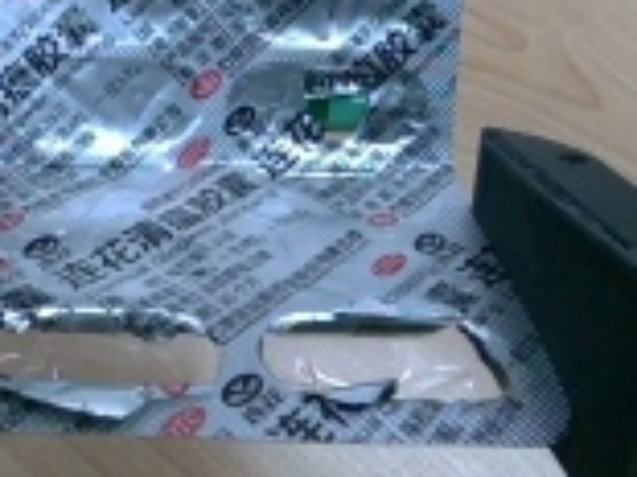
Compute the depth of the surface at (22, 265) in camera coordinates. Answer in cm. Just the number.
8.1

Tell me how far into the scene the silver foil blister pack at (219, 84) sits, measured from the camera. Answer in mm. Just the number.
92

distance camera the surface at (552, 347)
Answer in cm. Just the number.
8.6

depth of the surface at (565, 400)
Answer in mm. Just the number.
84

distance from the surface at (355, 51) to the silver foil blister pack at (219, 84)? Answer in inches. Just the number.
0.6

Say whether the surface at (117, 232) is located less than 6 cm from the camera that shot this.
No.

